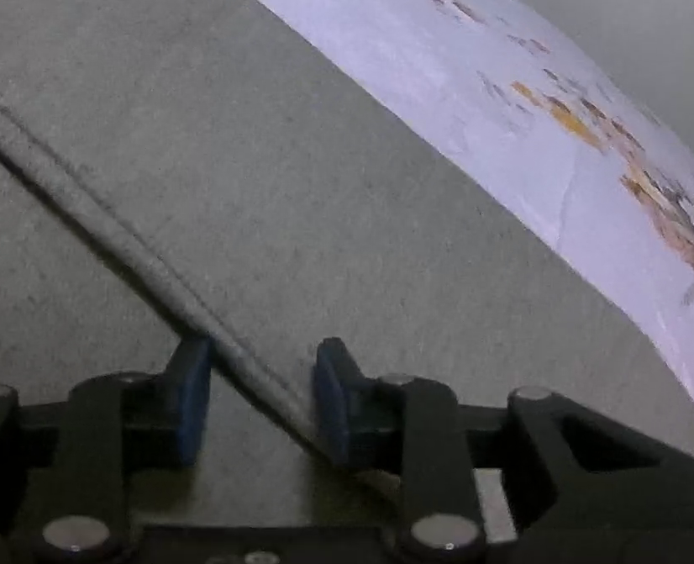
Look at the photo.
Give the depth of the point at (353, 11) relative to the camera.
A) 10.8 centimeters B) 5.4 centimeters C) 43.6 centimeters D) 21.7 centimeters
C
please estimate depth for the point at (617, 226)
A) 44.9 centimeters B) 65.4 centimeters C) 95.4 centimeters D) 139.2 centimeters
A
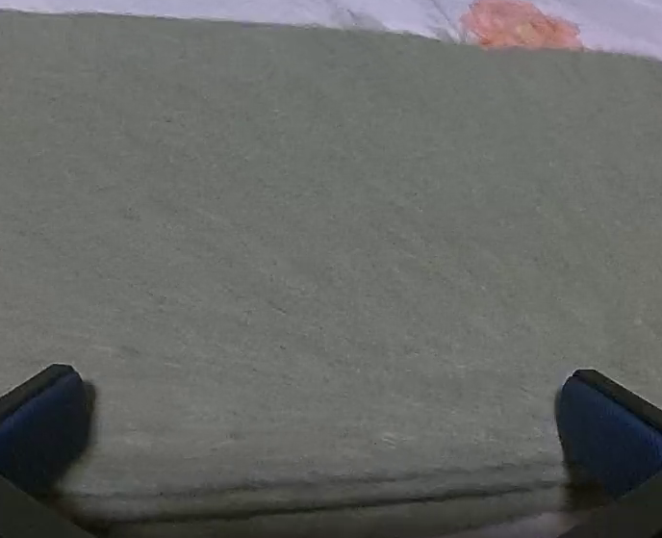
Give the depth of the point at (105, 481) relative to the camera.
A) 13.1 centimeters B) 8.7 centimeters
A
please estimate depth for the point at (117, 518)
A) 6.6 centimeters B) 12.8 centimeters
B
